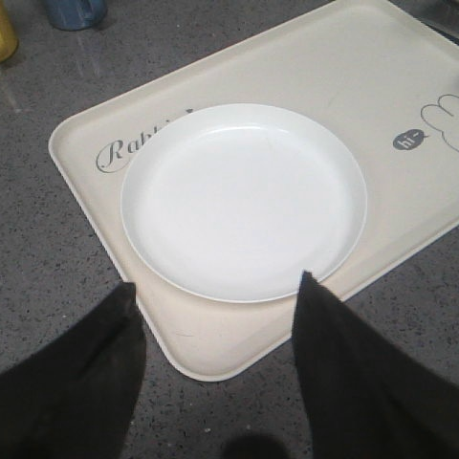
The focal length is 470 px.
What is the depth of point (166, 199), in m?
0.371
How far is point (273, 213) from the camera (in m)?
0.359
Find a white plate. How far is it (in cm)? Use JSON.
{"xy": [244, 196], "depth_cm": 36.9}
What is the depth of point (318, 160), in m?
0.384
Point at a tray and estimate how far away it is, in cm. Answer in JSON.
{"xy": [405, 98], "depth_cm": 42.6}
